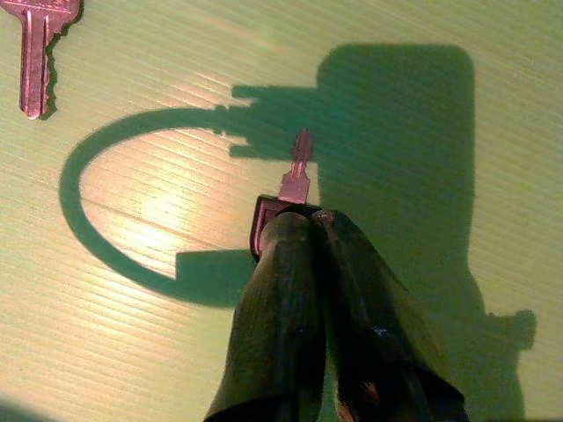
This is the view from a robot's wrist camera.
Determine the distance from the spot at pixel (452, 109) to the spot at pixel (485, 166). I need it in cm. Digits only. 2.3
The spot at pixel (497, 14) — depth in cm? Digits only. 11.5
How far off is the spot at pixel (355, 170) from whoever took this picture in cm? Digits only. 11.9
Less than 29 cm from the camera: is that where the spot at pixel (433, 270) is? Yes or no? yes
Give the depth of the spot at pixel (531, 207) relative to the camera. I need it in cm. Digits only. 12.6
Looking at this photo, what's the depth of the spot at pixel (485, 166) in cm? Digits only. 12.2
